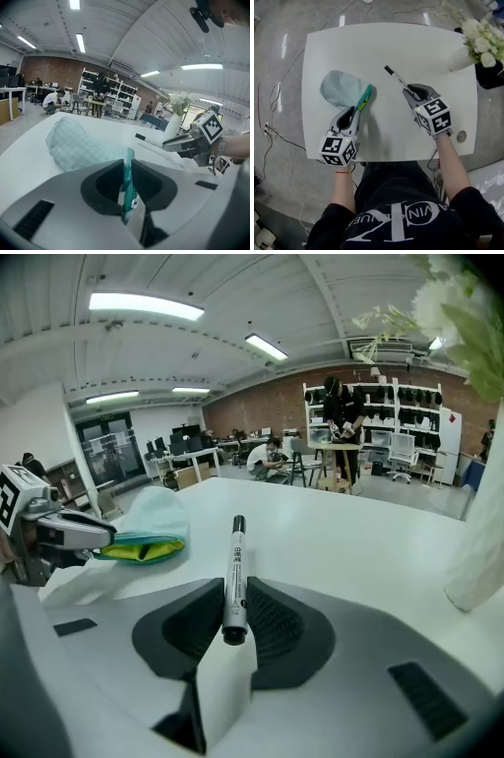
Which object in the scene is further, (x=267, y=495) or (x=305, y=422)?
(x=305, y=422)

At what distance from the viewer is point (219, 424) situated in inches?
213.12

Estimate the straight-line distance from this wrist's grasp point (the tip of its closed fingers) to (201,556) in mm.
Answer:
108

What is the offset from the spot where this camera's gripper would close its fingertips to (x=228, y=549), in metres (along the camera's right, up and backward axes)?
(-0.015, -0.010, -0.101)

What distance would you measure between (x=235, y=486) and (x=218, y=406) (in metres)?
6.136

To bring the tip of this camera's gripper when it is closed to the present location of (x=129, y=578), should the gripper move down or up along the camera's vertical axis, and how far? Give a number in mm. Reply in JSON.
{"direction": "down", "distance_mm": 52}

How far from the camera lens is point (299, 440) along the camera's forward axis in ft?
6.825

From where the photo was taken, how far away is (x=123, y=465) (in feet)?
12.484

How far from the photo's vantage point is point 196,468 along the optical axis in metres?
2.544

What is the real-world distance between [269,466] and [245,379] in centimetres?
374.8

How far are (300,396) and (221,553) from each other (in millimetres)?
4770

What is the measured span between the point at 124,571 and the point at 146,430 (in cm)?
583.9

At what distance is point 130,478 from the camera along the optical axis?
4.043 m

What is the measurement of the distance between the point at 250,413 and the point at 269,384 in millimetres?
1132

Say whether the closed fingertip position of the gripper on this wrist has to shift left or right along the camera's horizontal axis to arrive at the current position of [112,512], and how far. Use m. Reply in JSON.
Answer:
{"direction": "left", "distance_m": 3.027}

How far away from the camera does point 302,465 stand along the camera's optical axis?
1.850m

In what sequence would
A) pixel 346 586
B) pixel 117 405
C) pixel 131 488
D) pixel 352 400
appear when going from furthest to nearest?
pixel 131 488 > pixel 117 405 > pixel 352 400 > pixel 346 586

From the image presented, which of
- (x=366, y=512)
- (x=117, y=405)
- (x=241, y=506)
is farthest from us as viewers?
(x=117, y=405)

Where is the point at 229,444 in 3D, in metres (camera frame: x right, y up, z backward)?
(-0.750, 2.165, -4.953)

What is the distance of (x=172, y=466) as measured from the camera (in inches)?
127.30

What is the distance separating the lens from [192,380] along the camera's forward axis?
3406 millimetres

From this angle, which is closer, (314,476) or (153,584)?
(153,584)

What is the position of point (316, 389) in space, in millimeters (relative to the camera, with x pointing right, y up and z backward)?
(1532, 2639, -2795)

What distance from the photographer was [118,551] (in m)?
0.172

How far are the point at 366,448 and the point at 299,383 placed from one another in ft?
8.115

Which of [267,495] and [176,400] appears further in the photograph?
[176,400]

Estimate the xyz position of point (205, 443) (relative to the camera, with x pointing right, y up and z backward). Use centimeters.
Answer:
(-92.9, 127.5, -278.4)
